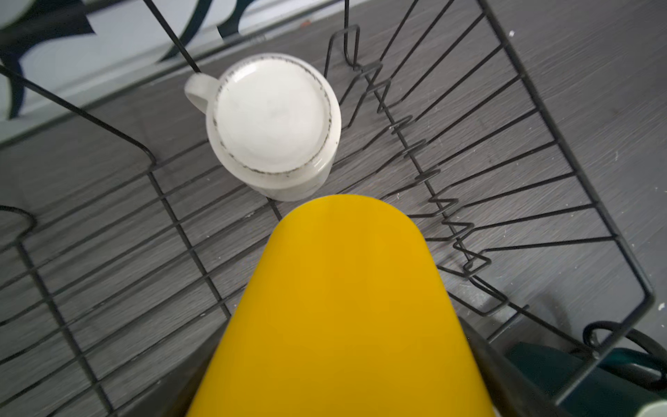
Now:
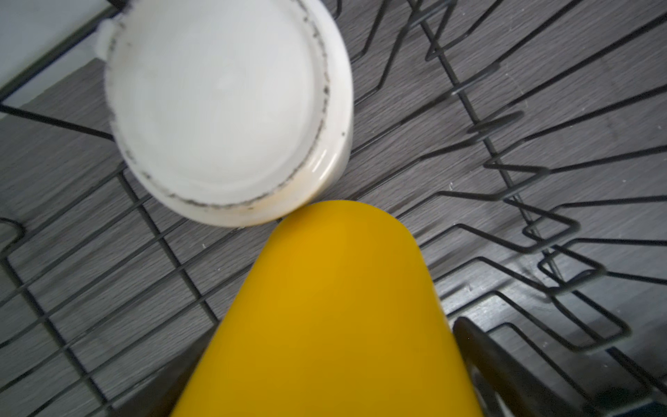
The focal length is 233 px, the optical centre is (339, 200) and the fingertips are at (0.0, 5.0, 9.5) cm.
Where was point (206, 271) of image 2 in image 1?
[209, 258]
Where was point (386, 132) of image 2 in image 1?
[354, 154]
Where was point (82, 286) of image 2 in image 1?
[89, 272]
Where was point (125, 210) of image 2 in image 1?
[142, 205]
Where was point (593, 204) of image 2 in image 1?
[481, 202]
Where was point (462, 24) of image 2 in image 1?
[399, 95]
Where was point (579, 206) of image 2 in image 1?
[474, 205]
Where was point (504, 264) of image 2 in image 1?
[435, 254]
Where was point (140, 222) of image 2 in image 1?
[154, 216]
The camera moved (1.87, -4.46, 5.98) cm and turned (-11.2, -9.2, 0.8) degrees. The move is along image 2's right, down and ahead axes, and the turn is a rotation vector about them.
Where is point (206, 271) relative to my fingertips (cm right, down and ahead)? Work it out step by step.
In image 1: (209, 258)
Lens distortion: small
With the camera's turn undone = (209, 258) rotated by (11.2, 9.2, -0.8) degrees = (258, 210)
Parallax in y = 210 - 271 = -61 px
Pixels from centre = 210 - 200 = 10 px
Depth = (focal length × move down - pixels from centre × move ahead) / parallax = (233 × (-4.46) - 10 × 5.98) / (-61) = (-1039.18 - 59.8) / (-61) = -1098.98 / (-61) = 18.0 cm
Right of the camera ≈ -10.4 cm
Down from the camera ≈ 5.1 cm
From the fingertips = (right, down, depth) - fingertips = (-10.4, 5.1, 18.0) - (0.0, 5.0, 9.5) = (-10.4, 0.1, 8.5) cm
Between the fingers? no
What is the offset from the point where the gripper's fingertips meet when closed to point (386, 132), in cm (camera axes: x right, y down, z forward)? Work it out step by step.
In image 1: (354, 154)
Lens distortion: small
With the camera's turn undone = (354, 154) rotated by (11.2, 9.2, -0.8) degrees = (394, 102)
Parallax in y = 102 - 132 = -30 px
Pixels from centre = 102 - 200 = -98 px
Depth = (focal length × move down - pixels from centre × move ahead) / parallax = (233 × (-4.46) - (-98) × 5.98) / (-30) = (-1039.18 - (-586.04)) / (-30) = -453.14 / (-30) = 15.1 cm
Right of the camera ≈ 3.0 cm
Down from the camera ≈ -4.1 cm
From the fingertips = (right, down, depth) - fingertips = (3.0, -4.1, 15.1) - (0.0, 5.0, 9.5) = (3.0, -9.1, 5.6) cm
Between the fingers? no
